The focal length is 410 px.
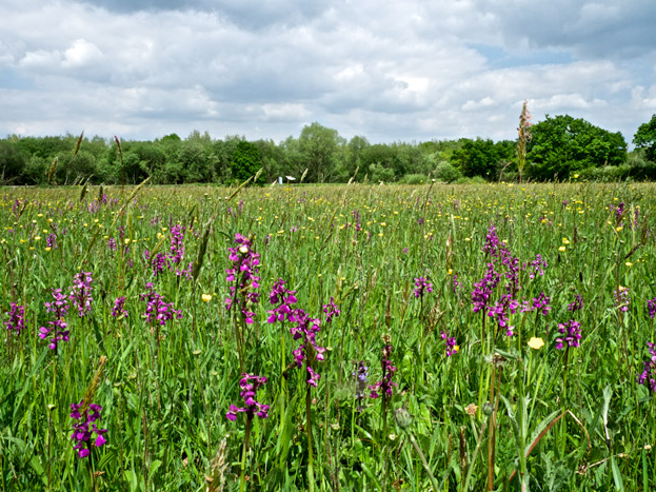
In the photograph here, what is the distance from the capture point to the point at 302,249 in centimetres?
422

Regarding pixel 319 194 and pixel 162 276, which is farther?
pixel 319 194

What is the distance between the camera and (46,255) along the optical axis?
4115 mm

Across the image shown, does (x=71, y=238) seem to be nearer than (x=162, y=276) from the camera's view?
No

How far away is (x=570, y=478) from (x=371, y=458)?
0.67 metres

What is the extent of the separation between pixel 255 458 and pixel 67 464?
22.5 inches

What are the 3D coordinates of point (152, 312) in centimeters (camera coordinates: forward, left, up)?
(202, 86, -32)

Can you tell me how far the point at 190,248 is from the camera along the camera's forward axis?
3.46 meters

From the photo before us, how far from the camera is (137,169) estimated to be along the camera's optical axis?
232 ft

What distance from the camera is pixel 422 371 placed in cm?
196

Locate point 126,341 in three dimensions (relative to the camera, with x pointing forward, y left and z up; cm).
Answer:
(219, 106, -51)

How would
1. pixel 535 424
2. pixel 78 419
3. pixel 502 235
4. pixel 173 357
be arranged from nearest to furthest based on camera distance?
1. pixel 78 419
2. pixel 535 424
3. pixel 173 357
4. pixel 502 235

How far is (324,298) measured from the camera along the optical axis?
2713mm

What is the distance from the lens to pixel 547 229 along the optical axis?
483 centimetres

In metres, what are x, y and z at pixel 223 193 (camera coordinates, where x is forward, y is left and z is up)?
(8.24, 2.08, 1.05)

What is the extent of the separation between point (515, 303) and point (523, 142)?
3.31 m

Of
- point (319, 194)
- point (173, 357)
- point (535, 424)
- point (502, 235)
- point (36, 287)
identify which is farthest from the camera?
point (319, 194)

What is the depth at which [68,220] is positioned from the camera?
5941 millimetres

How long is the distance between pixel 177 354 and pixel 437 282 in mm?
1694

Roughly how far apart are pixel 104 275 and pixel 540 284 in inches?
126

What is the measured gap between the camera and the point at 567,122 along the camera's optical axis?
211 feet

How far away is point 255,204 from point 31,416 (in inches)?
247

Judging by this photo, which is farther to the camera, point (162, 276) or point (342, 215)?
point (342, 215)
